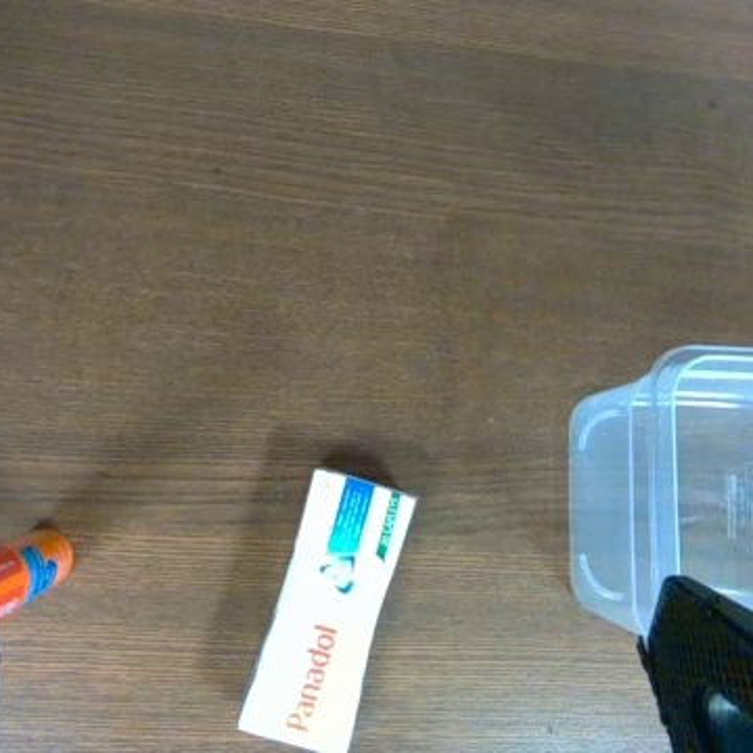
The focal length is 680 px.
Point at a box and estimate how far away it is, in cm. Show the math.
Pixel: (300, 703)
Endpoints: (281, 599), (374, 625)
Size in pixels = √((374 − 281)² + (625 − 599)²) = 97 px
Real size ≈ 4.4 cm
Distance = focal length × real size ÷ size in pixels = 680 × 4.4 ÷ 97 = 30.8 cm
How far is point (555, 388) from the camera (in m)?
0.37
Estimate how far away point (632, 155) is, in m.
0.39
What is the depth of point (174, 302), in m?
0.35
